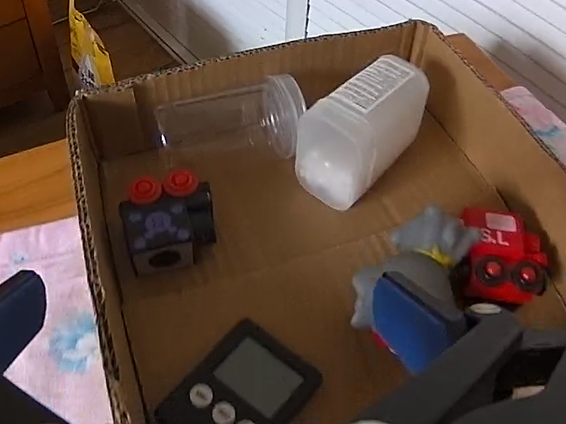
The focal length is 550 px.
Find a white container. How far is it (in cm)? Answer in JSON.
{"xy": [356, 131], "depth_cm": 28.8}
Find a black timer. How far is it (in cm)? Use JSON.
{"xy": [250, 381], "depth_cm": 24.4}
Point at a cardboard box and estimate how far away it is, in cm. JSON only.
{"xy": [283, 259], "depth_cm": 30.2}
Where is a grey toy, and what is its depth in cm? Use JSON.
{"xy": [429, 243], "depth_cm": 25.1}
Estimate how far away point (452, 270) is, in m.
0.261
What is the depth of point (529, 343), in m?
0.081
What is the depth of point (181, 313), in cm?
28.0
